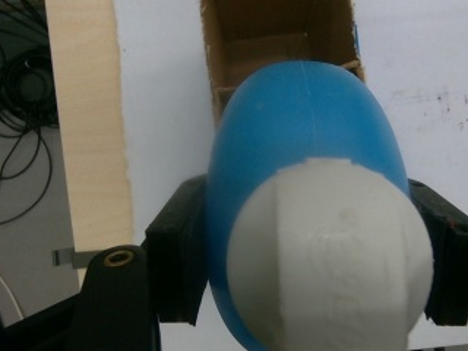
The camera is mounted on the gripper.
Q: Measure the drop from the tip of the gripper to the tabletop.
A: The drop is 10.2 inches.
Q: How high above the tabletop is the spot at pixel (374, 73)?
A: It's 0.0 inches up.
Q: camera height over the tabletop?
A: It's 14.7 inches up.
